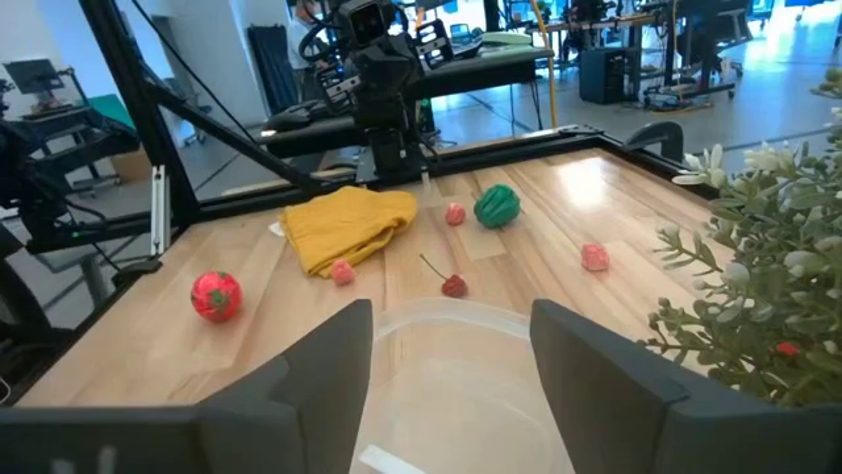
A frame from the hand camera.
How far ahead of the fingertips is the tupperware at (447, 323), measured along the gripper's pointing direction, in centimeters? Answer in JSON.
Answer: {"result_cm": 22.5}
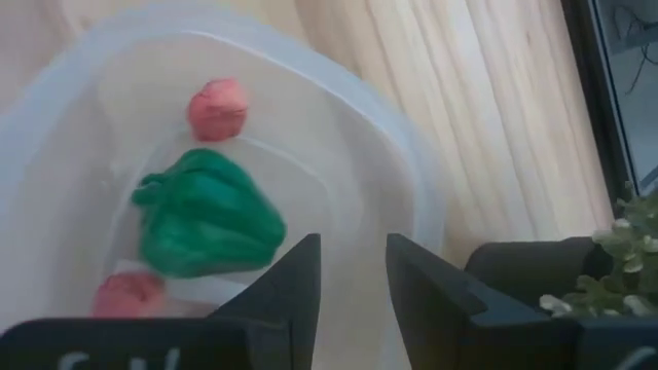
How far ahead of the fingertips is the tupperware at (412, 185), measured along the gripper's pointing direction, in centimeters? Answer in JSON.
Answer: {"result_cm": 11.5}
